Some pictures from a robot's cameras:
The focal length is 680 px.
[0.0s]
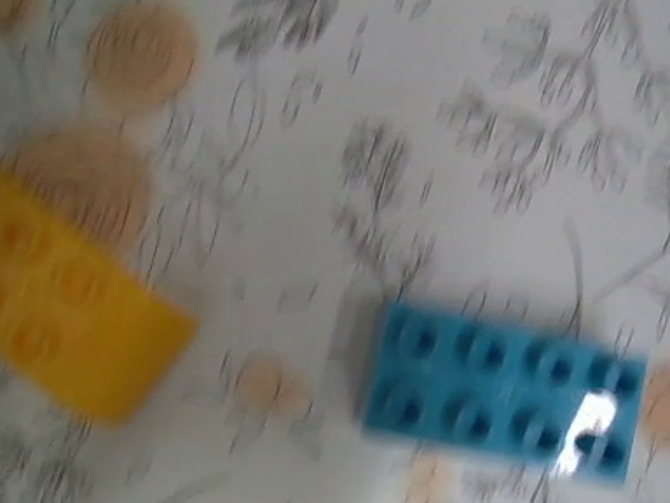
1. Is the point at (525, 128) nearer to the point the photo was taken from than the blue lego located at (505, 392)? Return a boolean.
false
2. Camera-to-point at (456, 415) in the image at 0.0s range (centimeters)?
approx. 14.9 cm
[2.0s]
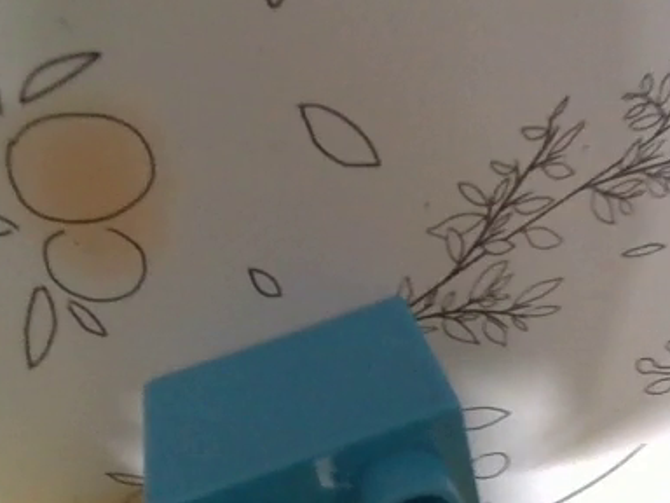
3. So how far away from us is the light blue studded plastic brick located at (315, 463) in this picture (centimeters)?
approx. 6.2 cm
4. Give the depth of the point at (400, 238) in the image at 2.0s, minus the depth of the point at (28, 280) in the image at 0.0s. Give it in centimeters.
-7.3 cm
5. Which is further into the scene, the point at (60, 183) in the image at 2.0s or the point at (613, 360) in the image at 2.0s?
the point at (613, 360) in the image at 2.0s
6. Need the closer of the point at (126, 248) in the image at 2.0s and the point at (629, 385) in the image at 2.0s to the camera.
the point at (126, 248) in the image at 2.0s
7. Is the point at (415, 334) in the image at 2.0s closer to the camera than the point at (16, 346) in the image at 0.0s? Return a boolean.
true
